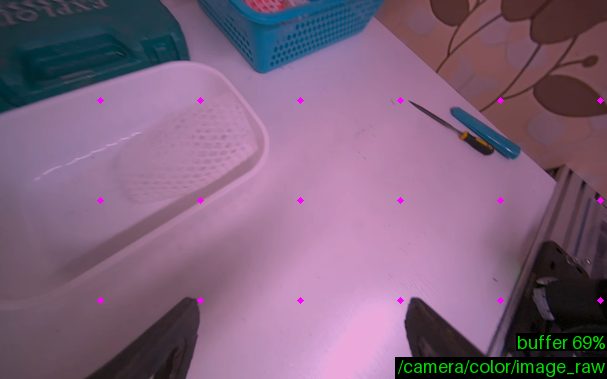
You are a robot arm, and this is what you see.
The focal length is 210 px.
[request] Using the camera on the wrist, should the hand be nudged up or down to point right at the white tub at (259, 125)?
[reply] up
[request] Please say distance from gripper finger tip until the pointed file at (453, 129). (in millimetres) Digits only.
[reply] 448
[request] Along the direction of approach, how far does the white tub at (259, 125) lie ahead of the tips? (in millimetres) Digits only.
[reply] 174
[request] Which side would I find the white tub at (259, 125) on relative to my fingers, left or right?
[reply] left
